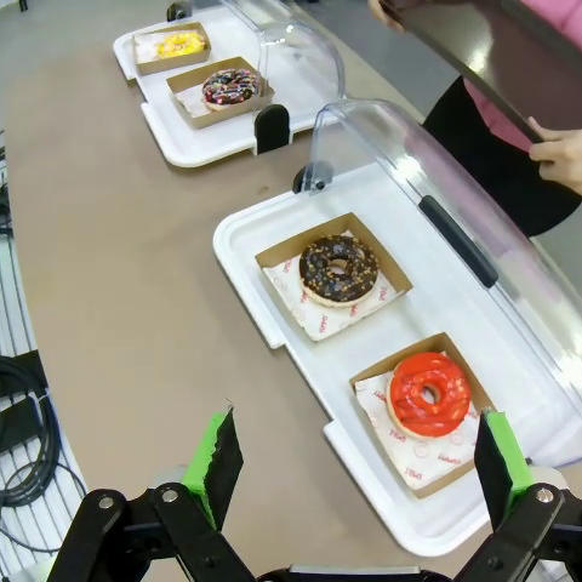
(1) How far does the red glazed donut at (x=429, y=372) lie from the point of view of this shot?
Solution: 18.0 inches
(2) Estimate the chocolate donut at (x=338, y=266)'s real width, not how big it looks in the image.
Solution: 3.6 inches
